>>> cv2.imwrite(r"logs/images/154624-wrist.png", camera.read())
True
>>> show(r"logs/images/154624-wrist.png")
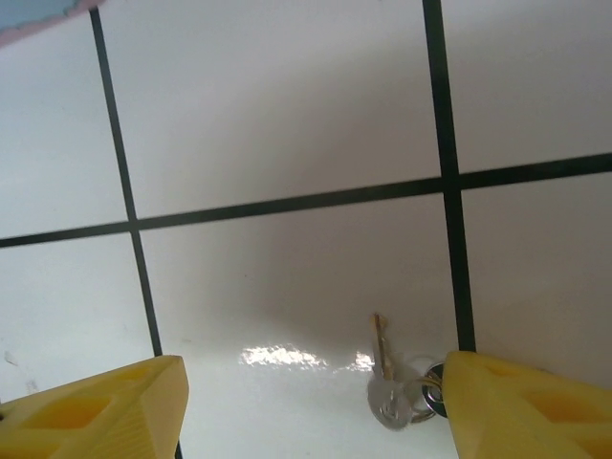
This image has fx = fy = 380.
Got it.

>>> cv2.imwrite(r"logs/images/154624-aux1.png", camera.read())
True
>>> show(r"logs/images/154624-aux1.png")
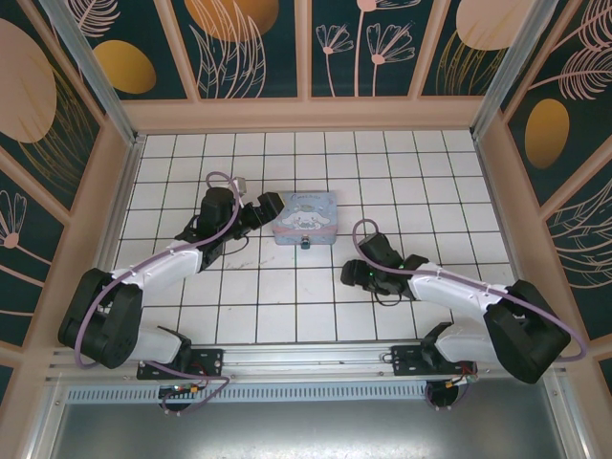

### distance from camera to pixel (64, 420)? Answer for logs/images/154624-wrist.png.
Roughly 71 mm.

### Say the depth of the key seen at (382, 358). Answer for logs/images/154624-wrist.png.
Somewhere near 102 mm.

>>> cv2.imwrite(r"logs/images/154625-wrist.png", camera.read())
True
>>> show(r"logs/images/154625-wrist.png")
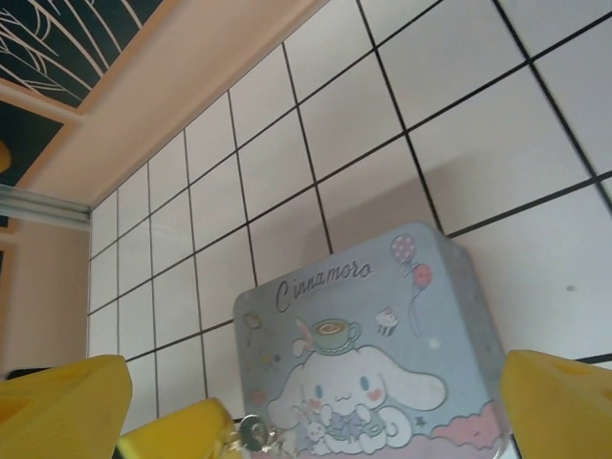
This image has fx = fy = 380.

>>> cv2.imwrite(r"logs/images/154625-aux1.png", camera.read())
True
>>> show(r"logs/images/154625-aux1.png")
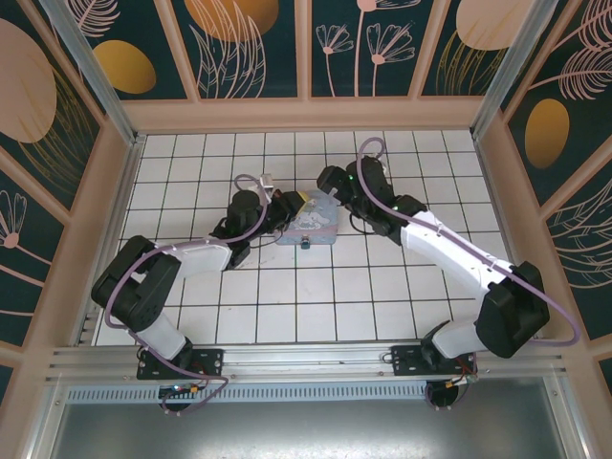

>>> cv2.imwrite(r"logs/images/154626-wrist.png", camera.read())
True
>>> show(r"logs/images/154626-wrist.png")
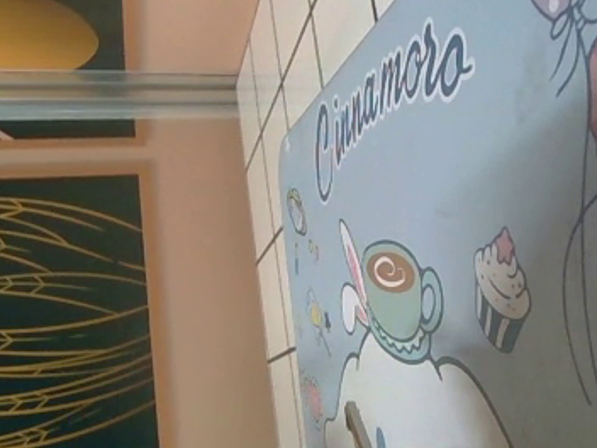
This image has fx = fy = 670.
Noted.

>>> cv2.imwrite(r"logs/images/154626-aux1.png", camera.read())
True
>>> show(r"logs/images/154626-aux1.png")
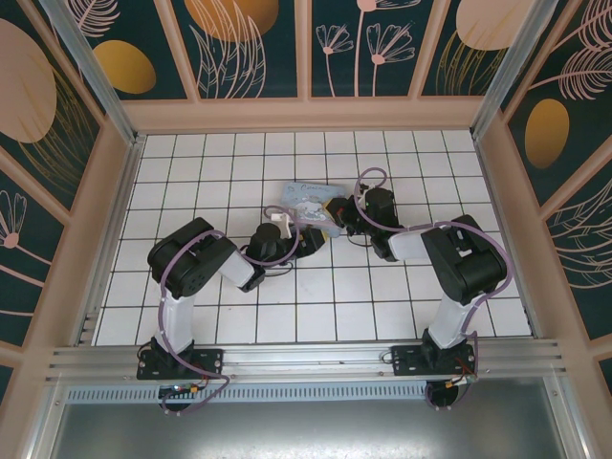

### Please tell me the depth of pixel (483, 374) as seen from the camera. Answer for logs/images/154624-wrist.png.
It's 76 mm away.

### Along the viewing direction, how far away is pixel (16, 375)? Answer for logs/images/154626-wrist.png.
That's 705 mm.

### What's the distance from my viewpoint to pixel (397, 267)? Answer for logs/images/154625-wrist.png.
Around 223 mm.

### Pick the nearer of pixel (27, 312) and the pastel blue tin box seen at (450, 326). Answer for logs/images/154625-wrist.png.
Going with the pastel blue tin box seen at (450, 326).

